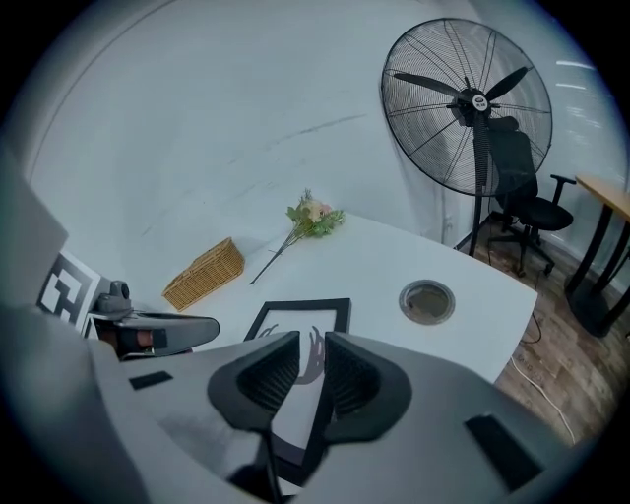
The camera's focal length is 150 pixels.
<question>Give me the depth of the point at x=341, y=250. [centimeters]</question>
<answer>Around 31 cm.</answer>
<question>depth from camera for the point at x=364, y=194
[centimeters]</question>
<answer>Around 57 cm.</answer>
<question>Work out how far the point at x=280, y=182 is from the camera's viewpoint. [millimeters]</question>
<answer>Around 469 mm.</answer>
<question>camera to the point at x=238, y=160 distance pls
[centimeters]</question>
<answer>Around 40 cm.</answer>
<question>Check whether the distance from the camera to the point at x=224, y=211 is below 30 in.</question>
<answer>Yes.</answer>
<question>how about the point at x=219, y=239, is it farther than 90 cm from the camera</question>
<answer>No.</answer>
